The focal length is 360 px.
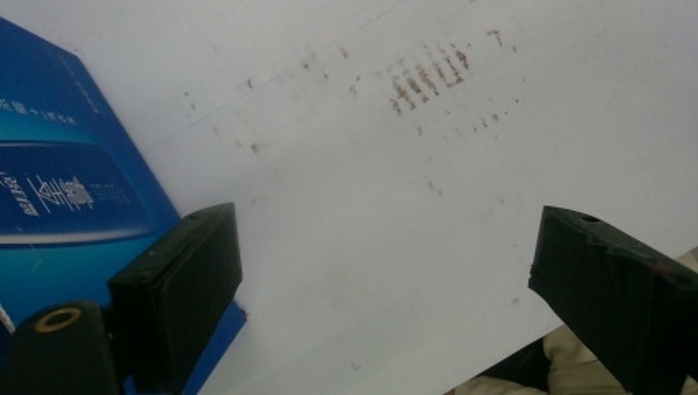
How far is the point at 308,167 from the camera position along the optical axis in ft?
0.942

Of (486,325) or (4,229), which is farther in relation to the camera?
(486,325)

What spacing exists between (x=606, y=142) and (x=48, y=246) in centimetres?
38.2

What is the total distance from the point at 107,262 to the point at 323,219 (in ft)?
0.491

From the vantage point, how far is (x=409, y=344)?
0.980 feet

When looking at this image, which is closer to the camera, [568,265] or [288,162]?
[568,265]

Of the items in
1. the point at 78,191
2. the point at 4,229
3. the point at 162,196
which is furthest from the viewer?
the point at 162,196

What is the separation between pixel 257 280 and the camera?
29.0 centimetres

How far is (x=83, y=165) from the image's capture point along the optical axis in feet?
0.675

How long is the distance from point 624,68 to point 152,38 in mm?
384

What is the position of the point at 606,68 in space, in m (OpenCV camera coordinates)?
(0.213, -0.108, 0.294)

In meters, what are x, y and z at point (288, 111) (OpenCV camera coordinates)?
(-0.048, -0.069, 0.284)

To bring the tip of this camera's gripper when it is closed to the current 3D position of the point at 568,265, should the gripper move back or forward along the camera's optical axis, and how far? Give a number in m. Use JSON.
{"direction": "back", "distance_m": 0.031}

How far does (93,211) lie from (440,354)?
10.70 inches

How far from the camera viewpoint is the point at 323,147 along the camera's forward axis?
287mm

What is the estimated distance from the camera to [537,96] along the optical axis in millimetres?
292

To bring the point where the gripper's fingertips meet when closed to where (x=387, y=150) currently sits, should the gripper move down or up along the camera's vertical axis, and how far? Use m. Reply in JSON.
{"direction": "up", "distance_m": 0.046}

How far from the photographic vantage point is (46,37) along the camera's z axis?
27.3cm

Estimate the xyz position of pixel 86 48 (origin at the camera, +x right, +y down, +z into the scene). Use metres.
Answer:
(-0.204, -0.116, 0.275)

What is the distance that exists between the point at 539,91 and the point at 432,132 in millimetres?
95

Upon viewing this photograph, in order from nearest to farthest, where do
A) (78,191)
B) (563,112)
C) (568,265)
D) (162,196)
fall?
(568,265) → (78,191) → (162,196) → (563,112)

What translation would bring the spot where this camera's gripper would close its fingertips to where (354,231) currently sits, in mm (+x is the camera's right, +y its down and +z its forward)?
(-5, 20, 178)

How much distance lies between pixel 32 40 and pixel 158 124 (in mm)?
87

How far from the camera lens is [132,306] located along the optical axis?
62mm

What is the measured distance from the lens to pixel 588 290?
0.252 feet

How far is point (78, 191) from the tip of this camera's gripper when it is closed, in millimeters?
173

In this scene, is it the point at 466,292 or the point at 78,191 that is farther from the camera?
the point at 466,292
